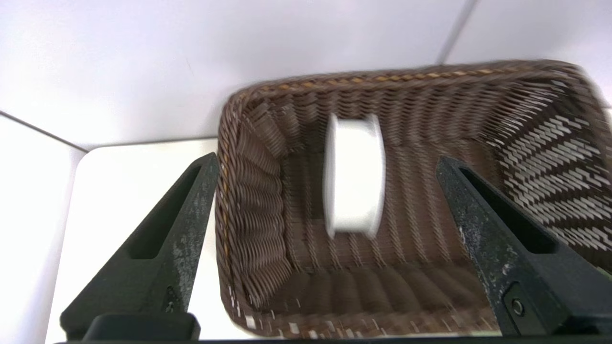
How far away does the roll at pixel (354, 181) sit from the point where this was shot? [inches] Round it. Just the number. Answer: 9
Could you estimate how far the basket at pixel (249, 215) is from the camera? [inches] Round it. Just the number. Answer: 10
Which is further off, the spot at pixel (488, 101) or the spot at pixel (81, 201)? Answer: spot at pixel (81, 201)
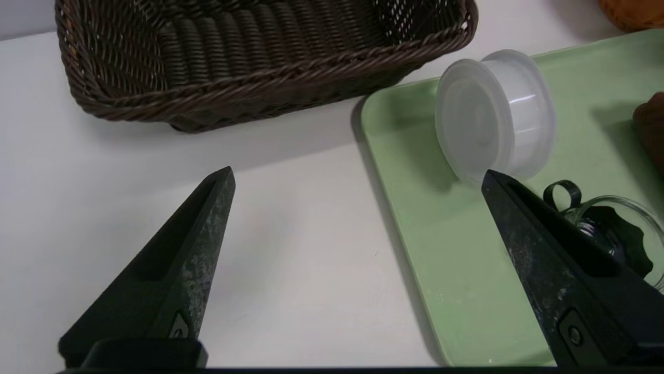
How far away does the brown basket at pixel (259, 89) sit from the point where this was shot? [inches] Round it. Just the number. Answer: 9
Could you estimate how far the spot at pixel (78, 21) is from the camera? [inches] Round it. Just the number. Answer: 9
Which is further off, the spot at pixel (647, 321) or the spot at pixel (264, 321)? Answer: spot at pixel (264, 321)
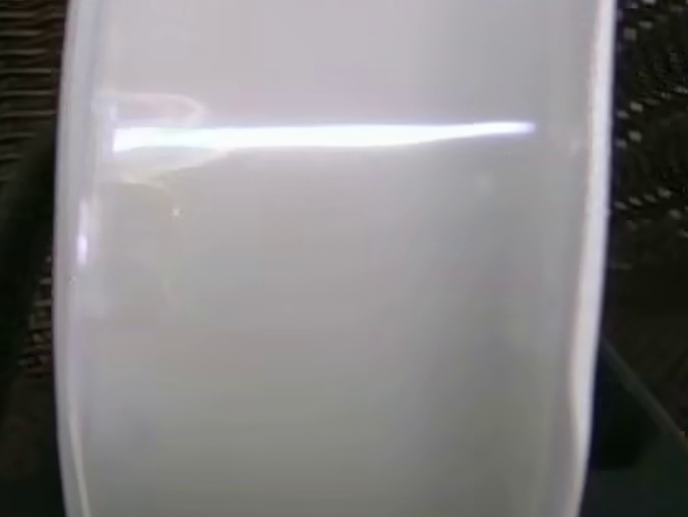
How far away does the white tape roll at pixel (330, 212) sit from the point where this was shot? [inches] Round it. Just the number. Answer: 3
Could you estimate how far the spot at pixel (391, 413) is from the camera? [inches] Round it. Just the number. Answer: 3
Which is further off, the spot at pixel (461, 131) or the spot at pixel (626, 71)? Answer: spot at pixel (626, 71)
